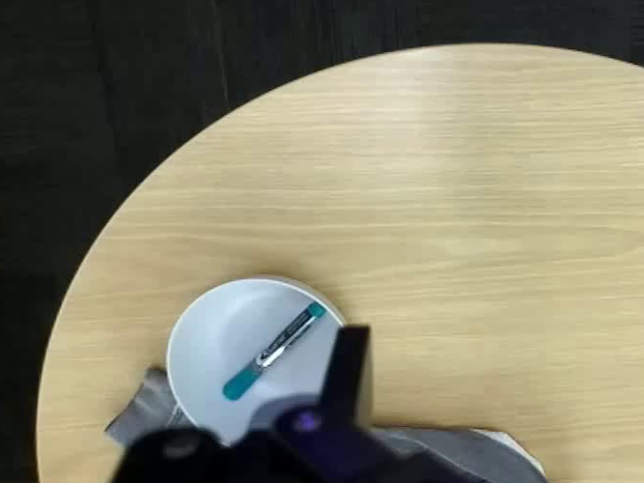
From the camera, how far is the marker? Roughly is fine. Maybe 27 inches.
